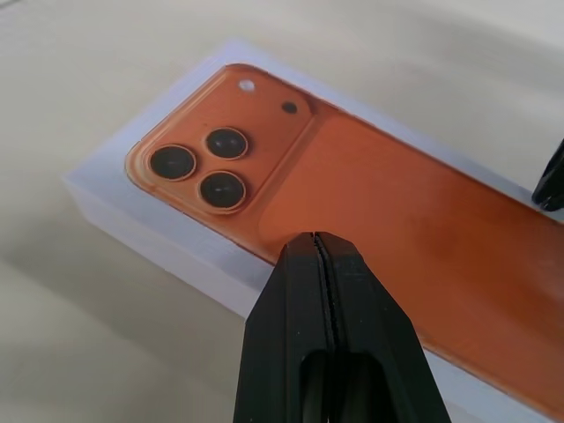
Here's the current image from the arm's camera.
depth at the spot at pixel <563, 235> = 12.1cm
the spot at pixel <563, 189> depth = 11.4cm
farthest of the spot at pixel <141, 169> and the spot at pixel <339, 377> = The spot at pixel <141, 169>
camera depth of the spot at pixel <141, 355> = 10.8cm
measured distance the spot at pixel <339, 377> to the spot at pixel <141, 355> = 7.4cm
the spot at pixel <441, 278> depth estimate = 10.2cm
